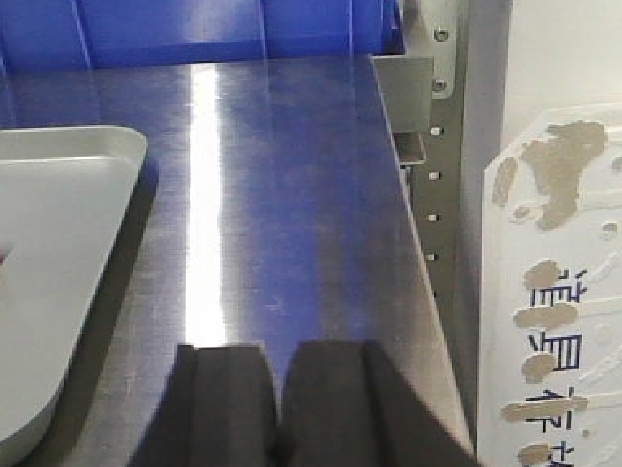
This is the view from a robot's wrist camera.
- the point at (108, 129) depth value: 45.1 centimetres
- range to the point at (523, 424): 106.1 centimetres
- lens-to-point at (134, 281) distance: 36.0 centimetres
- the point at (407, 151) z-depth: 66.3 centimetres
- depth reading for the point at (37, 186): 44.2 centimetres
